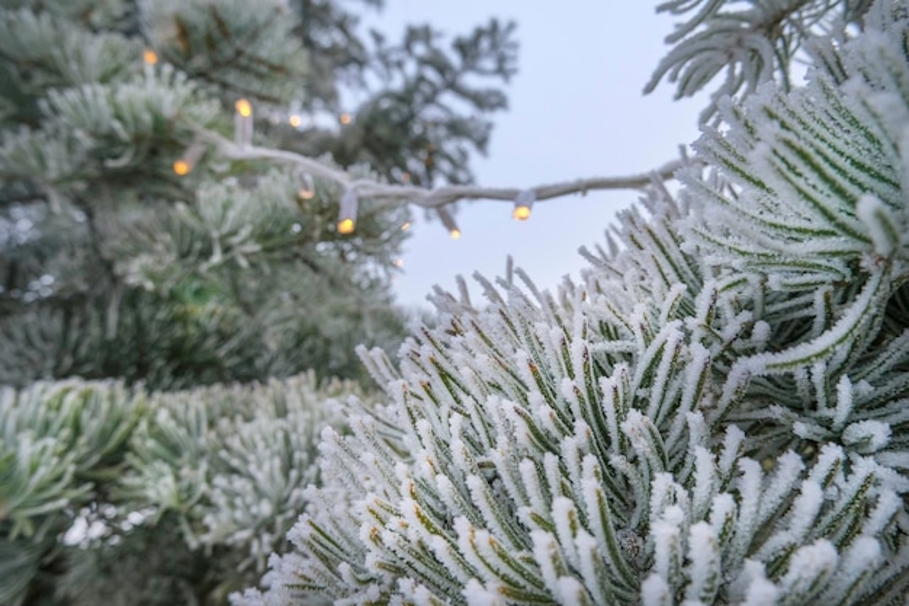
closer to viewer the point at (792,256) vs the garland of lights:
The point at (792,256).
camera depth of the point at (677,269):
496 mm.
more remote of the point at (188,489) and the point at (581,410):
The point at (188,489).
